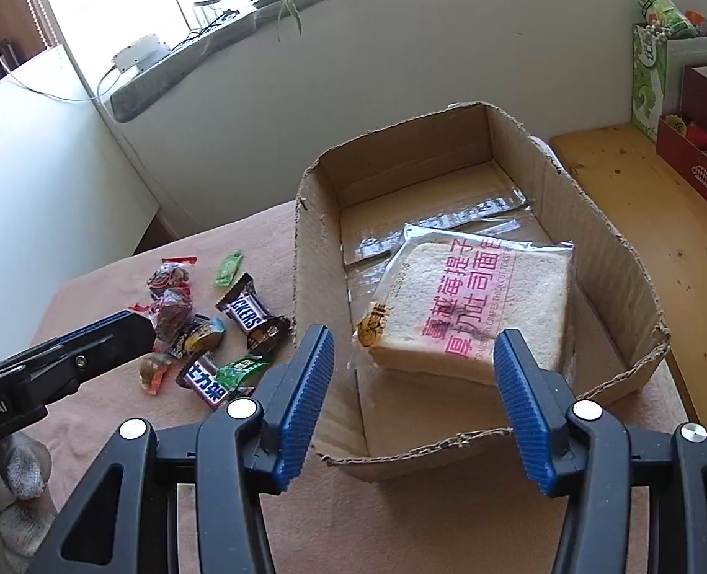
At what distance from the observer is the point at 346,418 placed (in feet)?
0.668

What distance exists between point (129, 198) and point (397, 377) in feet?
2.862

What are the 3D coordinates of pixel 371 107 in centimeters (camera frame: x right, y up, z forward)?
(2.9, 34.7, 68.6)

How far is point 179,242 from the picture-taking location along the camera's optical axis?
0.460 meters

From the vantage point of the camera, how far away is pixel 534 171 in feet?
0.783

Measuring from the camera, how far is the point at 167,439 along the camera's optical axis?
77mm

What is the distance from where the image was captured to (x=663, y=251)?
0.444m

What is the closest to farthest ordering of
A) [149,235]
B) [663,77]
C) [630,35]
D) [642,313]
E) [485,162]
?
[642,313], [485,162], [663,77], [630,35], [149,235]

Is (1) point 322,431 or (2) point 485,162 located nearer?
(1) point 322,431

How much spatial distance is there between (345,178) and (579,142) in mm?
612

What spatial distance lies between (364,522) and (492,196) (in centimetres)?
25.7

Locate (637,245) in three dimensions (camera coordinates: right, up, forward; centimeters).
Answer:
(43.9, 5.3, 47.3)

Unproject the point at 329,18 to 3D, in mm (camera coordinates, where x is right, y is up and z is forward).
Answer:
(-59, 468, 554)

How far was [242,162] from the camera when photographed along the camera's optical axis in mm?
795

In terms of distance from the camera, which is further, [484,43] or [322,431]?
[484,43]

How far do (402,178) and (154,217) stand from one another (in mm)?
823

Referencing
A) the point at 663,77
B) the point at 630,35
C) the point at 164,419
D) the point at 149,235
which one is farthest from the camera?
the point at 149,235

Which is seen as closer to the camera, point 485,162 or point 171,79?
point 485,162

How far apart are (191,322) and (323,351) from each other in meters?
0.271

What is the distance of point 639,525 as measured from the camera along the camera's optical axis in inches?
4.63

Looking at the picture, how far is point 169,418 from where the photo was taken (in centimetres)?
28.5

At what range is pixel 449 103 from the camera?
0.667 meters

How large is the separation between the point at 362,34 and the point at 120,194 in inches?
26.02
